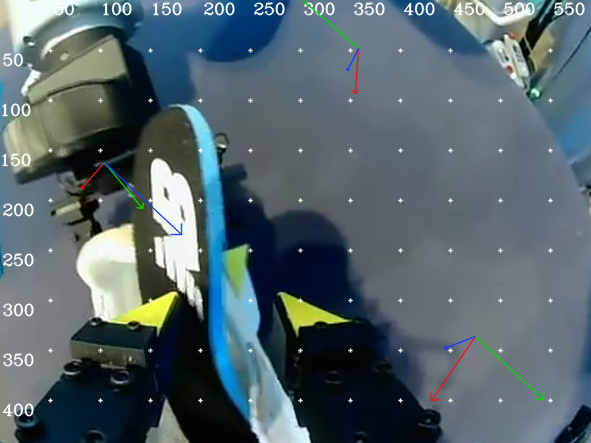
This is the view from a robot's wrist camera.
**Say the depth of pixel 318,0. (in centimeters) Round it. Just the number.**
29

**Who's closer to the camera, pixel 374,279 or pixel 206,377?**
pixel 206,377

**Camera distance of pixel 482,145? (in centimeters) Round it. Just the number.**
25

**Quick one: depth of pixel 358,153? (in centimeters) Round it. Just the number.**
25

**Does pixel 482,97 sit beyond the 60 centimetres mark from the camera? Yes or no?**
No

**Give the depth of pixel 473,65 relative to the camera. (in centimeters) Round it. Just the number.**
27

